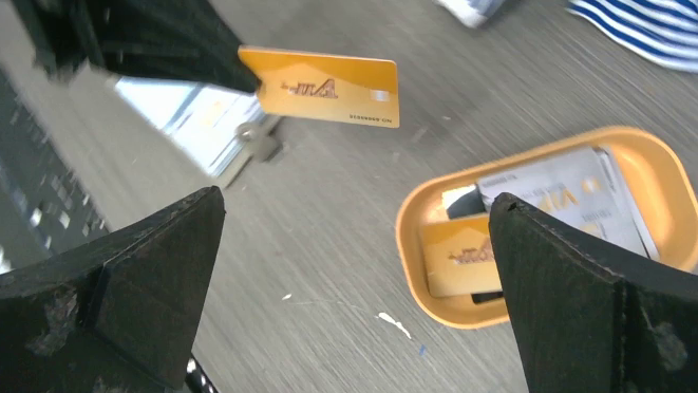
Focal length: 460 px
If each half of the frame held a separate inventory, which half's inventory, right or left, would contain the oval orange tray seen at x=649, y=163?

Right

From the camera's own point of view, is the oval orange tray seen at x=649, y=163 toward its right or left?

Right

